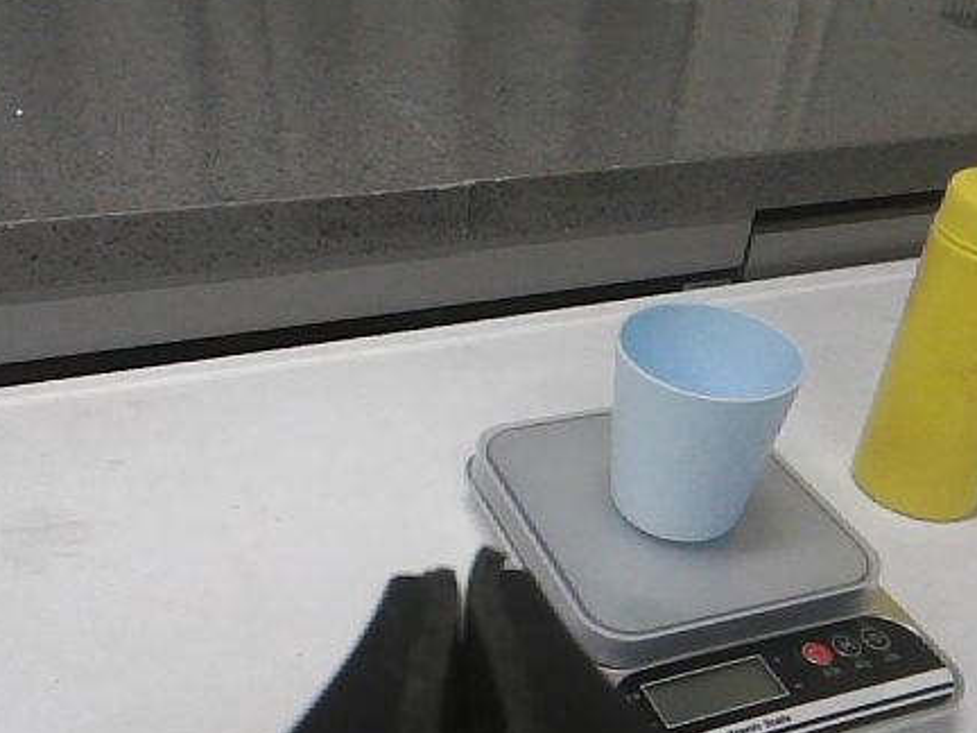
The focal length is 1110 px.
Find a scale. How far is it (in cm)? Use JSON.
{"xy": [729, 600], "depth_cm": 44.9}
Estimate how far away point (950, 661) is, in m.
0.45
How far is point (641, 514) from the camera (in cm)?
47.2
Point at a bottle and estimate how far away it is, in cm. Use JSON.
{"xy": [971, 338], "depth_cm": 49.6}
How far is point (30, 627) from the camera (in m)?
0.46
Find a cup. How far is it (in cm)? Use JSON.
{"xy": [699, 424], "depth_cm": 42.7}
